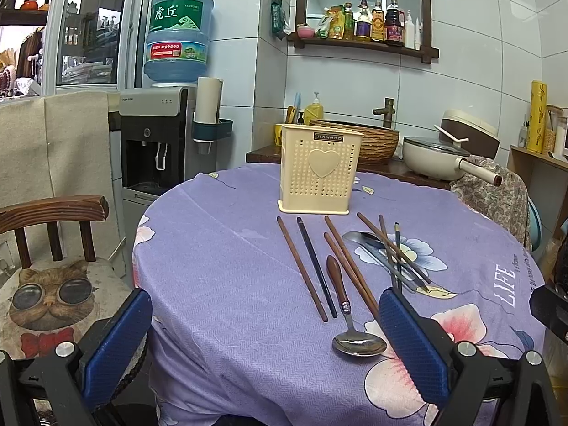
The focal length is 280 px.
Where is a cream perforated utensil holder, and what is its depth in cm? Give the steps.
Pixel: (318, 155)
Edges: (281, 167), (355, 171)
Apparent size = √((355 − 281)² + (171 − 167)²) = 74 px
Actual size ≈ 13.5 cm
Depth = focal length × actual size ÷ apparent size = 280 × 13.5 ÷ 74 = 51.1 cm
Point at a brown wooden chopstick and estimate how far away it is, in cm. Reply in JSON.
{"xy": [318, 304], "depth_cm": 27.1}
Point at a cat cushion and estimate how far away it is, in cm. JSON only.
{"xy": [49, 304], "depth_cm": 33.9}
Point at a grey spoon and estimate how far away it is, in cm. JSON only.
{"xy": [354, 343], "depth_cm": 20.8}
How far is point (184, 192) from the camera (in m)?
0.567
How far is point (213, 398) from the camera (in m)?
0.230
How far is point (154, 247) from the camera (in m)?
0.359
